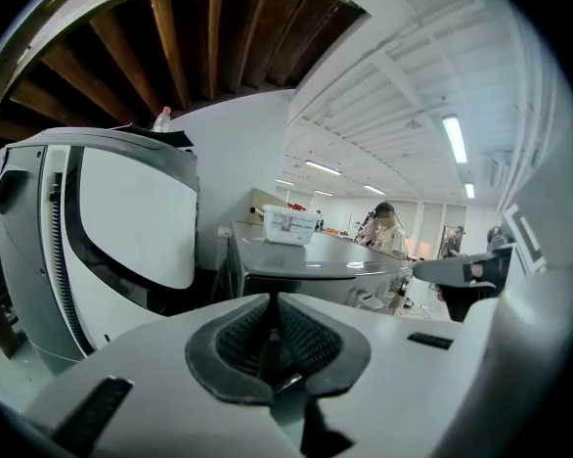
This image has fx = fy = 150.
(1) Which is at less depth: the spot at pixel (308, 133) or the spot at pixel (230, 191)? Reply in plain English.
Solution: For the spot at pixel (308, 133) versus the spot at pixel (230, 191), closer to the camera is the spot at pixel (230, 191).
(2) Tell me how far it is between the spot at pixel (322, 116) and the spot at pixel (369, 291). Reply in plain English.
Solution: The spot at pixel (322, 116) and the spot at pixel (369, 291) sit about 2.65 m from each other.
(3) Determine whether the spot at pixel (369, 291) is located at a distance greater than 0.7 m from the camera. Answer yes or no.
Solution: No
